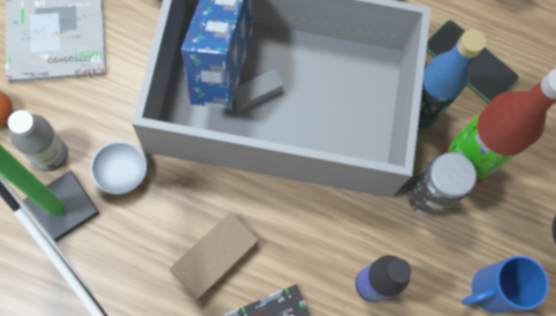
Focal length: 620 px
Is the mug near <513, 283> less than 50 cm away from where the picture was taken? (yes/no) no
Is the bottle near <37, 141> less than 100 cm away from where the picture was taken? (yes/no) yes
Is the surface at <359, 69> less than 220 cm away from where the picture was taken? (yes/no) yes
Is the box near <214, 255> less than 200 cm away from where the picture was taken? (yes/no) yes
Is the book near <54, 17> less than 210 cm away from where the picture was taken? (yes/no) yes
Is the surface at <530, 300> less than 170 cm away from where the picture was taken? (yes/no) yes
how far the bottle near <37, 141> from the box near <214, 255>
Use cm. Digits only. 28.4
